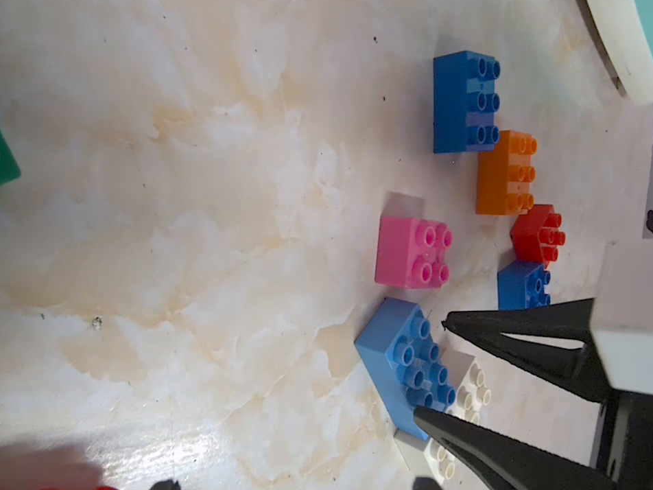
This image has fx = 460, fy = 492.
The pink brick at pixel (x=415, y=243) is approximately 3.4 cm in width.
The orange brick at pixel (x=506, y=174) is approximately 3.4 cm in width.
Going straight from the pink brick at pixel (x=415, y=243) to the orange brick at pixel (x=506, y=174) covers 10.3 cm.
